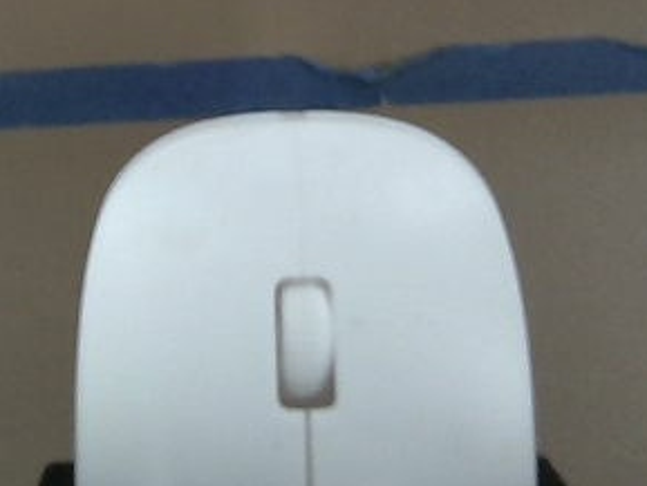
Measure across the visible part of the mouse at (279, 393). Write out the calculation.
Physical span ≈ 5.6 cm
Opposite edges: (77, 393), (529, 393)
Span in pixels = 529 - 77 = 452 px
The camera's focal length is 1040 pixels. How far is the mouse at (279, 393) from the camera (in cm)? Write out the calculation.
Depth = focal length * physical span / span in pixels = 1040 * 5.6 / 452 = 12.9 cm
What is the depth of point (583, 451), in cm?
18.4
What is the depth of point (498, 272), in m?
0.13
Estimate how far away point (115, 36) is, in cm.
17.8
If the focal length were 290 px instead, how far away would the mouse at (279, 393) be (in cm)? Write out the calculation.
Depth = focal length * physical span / span in pixels = 290 * 5.6 / 452 = 3.6 cm
